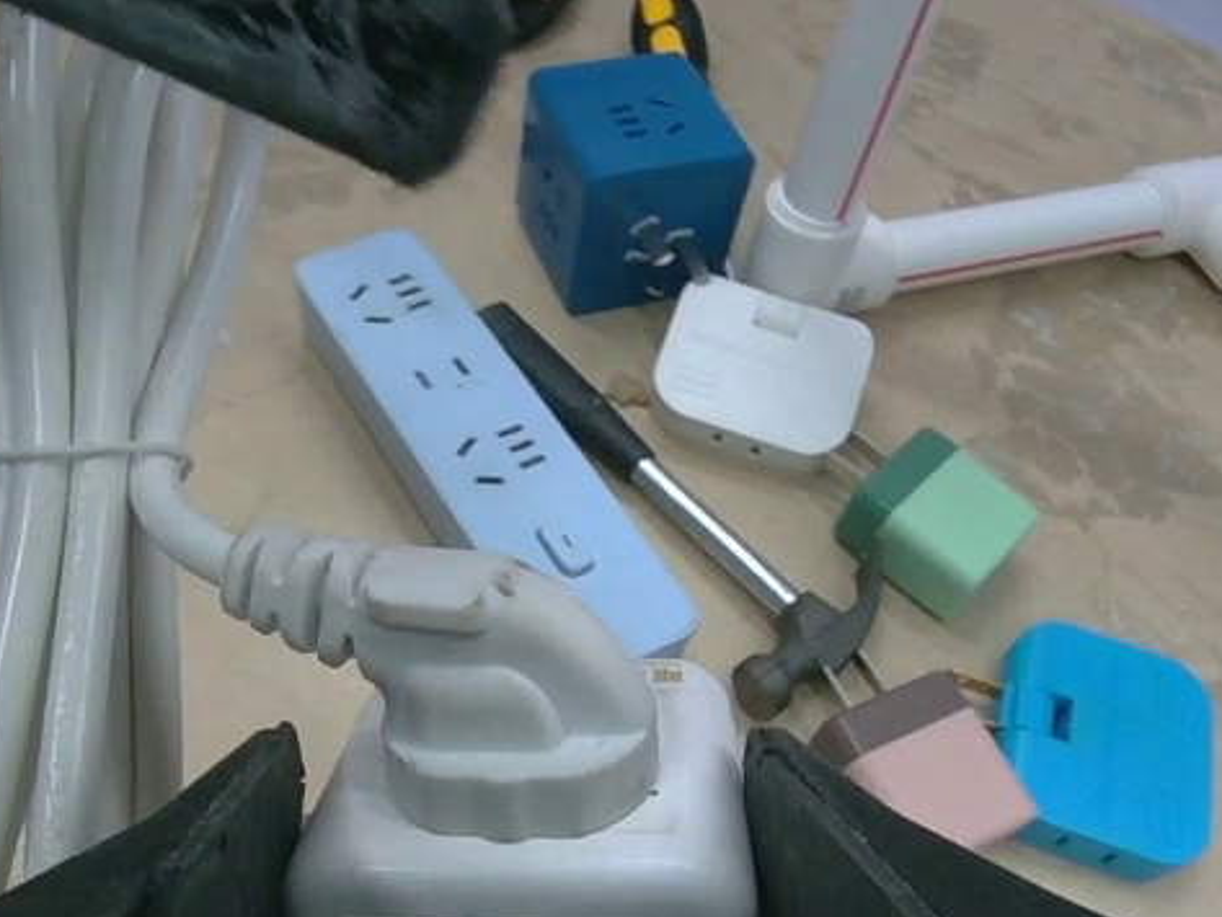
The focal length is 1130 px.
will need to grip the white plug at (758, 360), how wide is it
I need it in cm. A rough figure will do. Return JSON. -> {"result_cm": 6}
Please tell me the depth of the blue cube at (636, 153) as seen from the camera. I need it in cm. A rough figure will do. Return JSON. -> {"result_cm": 35}
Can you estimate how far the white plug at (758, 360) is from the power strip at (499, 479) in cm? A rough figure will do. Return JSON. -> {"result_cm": 10}
